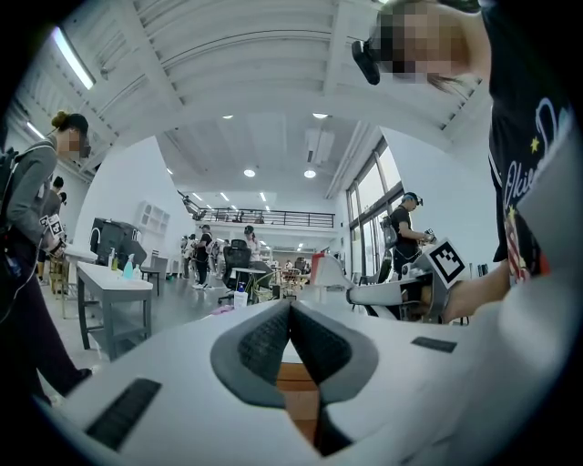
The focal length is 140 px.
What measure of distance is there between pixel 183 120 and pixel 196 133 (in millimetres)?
4763

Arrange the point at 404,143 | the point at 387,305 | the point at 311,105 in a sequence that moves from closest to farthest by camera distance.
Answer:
the point at 387,305 → the point at 311,105 → the point at 404,143

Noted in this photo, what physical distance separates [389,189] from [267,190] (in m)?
5.975

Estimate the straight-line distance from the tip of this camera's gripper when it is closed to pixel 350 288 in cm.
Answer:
11.6

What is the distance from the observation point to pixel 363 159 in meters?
4.077

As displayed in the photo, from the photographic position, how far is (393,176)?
112.86 inches

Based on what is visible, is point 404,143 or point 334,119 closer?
point 404,143

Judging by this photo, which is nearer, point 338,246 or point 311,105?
point 311,105

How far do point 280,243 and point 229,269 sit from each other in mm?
5242

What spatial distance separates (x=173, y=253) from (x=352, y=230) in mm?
6400

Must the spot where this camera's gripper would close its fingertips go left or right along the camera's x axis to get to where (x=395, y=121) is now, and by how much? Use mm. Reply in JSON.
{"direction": "right", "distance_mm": 1228}

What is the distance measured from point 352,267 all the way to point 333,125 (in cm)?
524.4

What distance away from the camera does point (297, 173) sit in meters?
6.497

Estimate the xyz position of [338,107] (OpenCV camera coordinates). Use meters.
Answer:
(0.521, -1.303, 1.128)

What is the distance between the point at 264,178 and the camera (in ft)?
22.622

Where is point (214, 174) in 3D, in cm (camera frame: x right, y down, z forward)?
(-408.2, -306.3, 668.0)

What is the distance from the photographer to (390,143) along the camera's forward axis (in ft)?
8.148

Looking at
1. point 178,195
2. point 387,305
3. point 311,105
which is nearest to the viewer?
point 387,305

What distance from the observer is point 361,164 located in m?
4.290

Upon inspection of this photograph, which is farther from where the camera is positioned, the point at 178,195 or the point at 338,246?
the point at 338,246

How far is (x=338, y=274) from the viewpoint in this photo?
0.186 m

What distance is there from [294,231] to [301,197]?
2023 millimetres

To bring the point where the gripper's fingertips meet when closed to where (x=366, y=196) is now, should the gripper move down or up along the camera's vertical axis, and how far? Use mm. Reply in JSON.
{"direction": "up", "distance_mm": 1227}

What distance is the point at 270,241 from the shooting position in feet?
24.005

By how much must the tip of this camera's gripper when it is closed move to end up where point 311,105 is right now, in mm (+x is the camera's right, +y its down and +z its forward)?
(219, -1366, 1026)

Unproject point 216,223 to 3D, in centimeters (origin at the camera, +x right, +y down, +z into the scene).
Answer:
(-360.6, -33.6, 633.5)

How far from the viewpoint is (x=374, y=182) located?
375.9cm
